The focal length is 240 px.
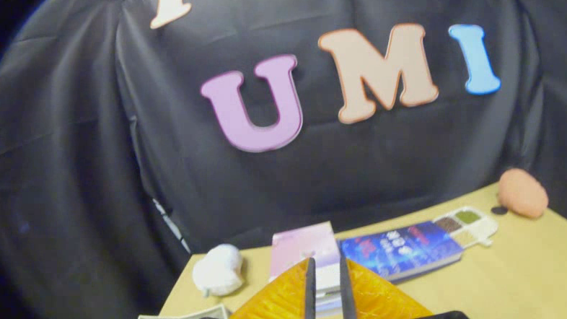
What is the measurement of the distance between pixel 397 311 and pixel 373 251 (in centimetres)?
42.8

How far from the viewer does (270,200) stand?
0.785m

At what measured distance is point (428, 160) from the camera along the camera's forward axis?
0.687 metres

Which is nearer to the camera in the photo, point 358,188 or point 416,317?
point 416,317

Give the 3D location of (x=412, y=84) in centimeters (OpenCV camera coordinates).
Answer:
(38.4, -27.7, 61.9)

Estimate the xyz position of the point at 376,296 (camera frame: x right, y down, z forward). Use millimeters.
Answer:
(40, 72, 84)

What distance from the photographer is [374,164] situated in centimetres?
71.5

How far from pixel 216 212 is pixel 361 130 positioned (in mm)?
585

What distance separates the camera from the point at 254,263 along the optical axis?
61.1cm

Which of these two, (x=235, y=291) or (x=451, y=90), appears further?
(x=451, y=90)

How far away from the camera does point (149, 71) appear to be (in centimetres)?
69.5

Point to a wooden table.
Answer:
(510, 293)

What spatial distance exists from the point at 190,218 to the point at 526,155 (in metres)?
1.322

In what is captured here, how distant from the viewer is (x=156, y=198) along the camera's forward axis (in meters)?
0.772

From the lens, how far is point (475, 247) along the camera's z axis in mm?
380

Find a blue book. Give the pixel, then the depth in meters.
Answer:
(402, 250), 0.421 meters

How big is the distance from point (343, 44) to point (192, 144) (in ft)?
1.936

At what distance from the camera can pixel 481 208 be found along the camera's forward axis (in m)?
0.503

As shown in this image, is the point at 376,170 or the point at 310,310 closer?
the point at 310,310
